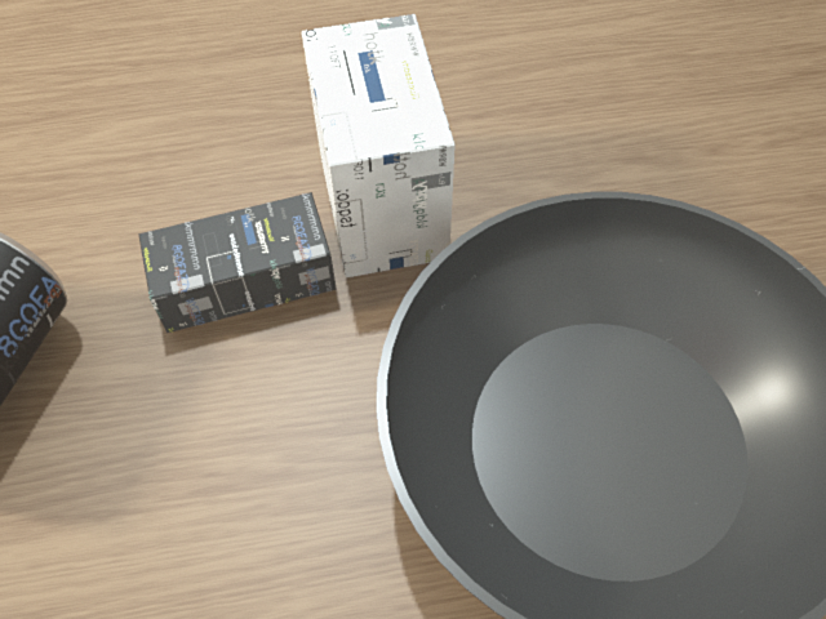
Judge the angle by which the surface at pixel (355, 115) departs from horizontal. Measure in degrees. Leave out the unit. 0
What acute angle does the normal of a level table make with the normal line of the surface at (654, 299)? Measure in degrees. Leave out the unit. 43
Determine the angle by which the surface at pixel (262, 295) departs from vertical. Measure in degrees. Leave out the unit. 0
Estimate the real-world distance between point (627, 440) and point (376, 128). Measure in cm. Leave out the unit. 19
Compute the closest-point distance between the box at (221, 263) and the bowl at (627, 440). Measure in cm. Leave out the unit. 6
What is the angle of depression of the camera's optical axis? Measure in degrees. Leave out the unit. 60
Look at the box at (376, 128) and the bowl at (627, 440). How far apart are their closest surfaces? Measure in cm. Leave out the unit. 2
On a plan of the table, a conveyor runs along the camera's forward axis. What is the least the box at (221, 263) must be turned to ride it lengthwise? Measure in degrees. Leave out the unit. 74
